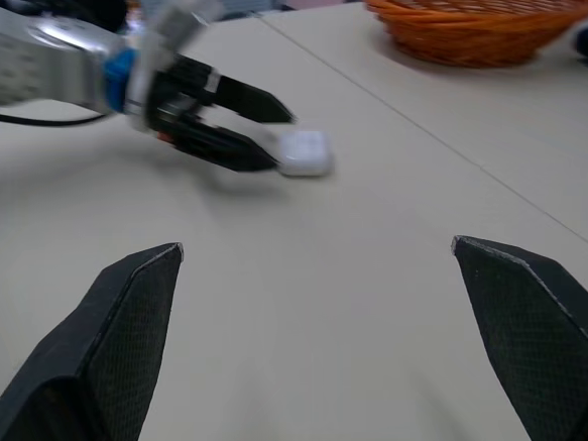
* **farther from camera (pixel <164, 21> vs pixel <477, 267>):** pixel <164, 21>
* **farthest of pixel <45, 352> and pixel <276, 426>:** pixel <276, 426>
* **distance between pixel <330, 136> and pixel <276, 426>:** 26.3 centimeters
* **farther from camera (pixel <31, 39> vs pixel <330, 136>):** pixel <330, 136>
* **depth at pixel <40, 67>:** 27.0 centimeters
